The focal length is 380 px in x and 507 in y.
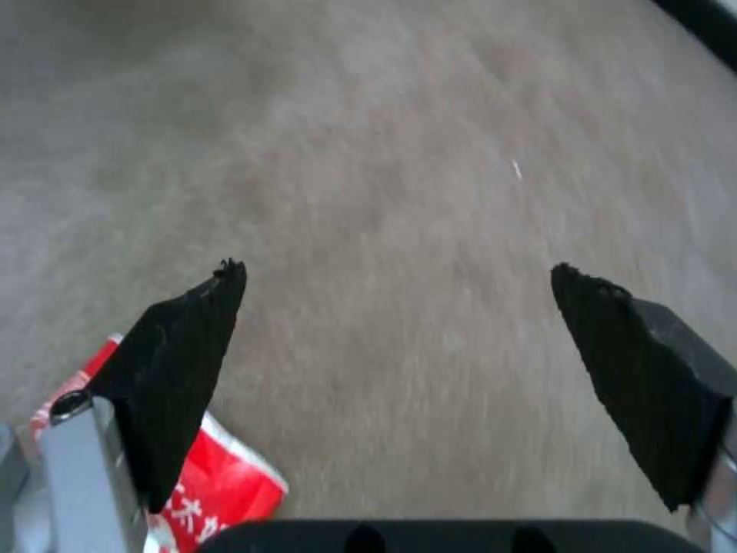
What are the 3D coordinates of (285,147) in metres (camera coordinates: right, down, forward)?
(-0.088, -0.103, 0.401)

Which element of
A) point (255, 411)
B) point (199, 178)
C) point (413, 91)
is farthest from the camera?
point (413, 91)

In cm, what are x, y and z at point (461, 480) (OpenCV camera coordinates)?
(7.5, 12.4, 30.1)

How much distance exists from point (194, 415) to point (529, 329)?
339 mm

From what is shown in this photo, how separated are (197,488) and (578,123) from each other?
0.539 meters

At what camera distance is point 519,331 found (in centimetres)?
36.3

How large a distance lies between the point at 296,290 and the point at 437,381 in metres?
0.140

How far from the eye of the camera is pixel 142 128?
37.8cm

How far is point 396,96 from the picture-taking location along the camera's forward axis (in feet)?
1.511

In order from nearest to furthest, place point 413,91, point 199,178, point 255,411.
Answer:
point 255,411 → point 199,178 → point 413,91

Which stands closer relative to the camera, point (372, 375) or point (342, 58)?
point (372, 375)

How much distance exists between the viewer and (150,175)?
359mm

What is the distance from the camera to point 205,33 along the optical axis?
1.462 feet

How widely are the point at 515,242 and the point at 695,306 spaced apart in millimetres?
212

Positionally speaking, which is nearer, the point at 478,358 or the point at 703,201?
the point at 478,358

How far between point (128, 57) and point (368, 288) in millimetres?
331

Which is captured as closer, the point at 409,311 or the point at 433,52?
the point at 409,311

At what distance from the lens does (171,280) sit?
1.062 feet

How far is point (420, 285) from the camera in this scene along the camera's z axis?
364mm

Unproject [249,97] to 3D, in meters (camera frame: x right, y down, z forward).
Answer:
(-0.133, -0.150, 0.418)

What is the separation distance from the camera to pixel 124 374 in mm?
76

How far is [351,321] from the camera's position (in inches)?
13.31

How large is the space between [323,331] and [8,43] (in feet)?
1.322
